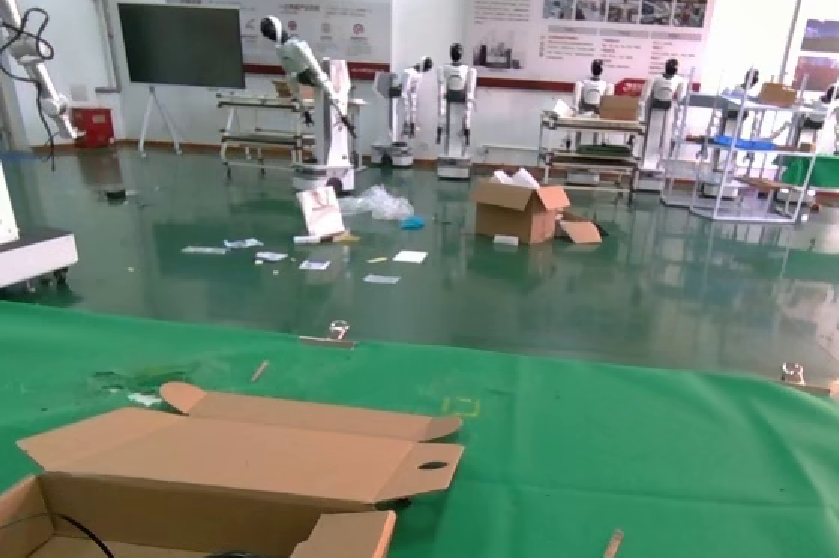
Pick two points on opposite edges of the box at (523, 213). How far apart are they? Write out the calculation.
True span ≈ 56.8 cm
Opposite edges: (476, 210), (555, 216)
Apparent span = √((555 − 476)² + (216 − 210)²) = 79 px
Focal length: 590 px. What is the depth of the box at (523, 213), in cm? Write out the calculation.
Distance from the camera = focal length × true span / apparent span = 590 × 56.8 / 79 = 424.2 cm
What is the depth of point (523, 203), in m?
4.021
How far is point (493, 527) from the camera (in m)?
0.459
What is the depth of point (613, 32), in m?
5.329
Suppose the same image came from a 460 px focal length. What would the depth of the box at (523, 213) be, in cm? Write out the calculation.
Distance from the camera = focal length × true span / apparent span = 460 × 56.8 / 79 = 330.7 cm
